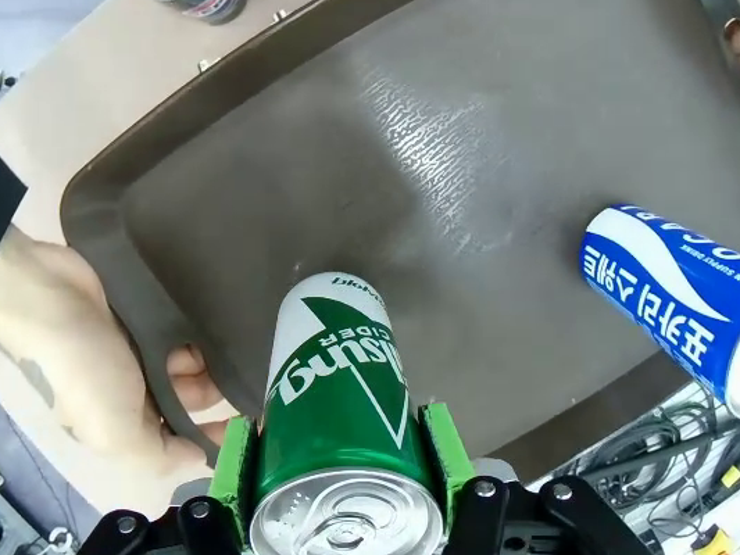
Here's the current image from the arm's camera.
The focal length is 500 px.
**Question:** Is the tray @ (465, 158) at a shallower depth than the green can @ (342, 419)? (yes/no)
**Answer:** No.

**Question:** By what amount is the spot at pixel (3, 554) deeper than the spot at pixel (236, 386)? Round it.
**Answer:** Roughly 121 centimeters.

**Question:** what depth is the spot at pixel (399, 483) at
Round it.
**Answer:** Roughly 12 centimeters.

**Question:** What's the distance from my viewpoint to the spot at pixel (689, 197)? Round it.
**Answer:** Roughly 25 centimeters.

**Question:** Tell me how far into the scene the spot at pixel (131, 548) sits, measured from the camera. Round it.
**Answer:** Roughly 9 centimeters.

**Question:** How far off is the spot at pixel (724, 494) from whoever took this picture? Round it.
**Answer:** Roughly 78 centimeters.

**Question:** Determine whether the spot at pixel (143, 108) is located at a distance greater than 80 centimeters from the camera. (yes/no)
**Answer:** No.

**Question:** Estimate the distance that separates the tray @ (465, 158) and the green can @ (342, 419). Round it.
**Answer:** Roughly 16 centimeters.

